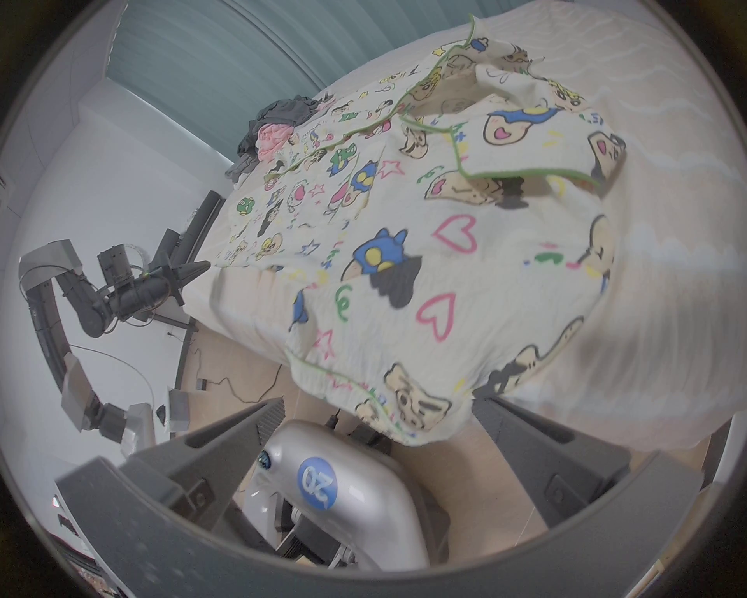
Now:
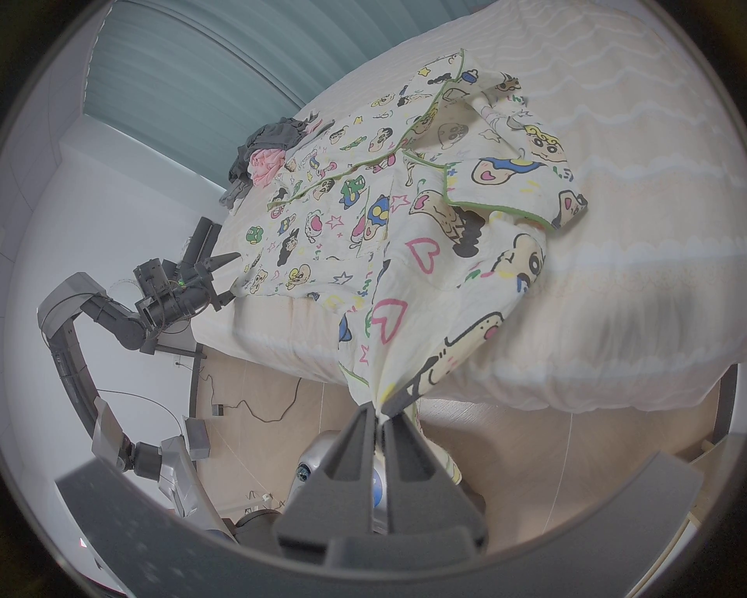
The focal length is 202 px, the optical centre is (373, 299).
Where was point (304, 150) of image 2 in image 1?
[309, 125]
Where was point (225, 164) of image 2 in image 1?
[236, 139]
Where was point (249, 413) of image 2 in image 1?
[230, 391]
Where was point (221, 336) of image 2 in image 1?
[203, 307]
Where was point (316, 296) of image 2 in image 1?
[280, 268]
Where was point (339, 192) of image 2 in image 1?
[329, 160]
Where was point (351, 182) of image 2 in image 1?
[342, 150]
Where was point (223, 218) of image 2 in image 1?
[228, 192]
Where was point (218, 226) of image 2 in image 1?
[224, 199]
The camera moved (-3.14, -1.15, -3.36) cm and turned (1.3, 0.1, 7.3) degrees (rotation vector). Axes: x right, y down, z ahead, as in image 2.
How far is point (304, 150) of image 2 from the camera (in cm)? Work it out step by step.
Match in image 1: (309, 125)
Lens distortion: too large to triangulate
Estimated depth ≈ 40.3 cm
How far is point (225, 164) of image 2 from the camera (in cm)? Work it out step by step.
Match in image 1: (236, 139)
Lens distortion: too large to triangulate
Estimated depth ≈ 164.6 cm
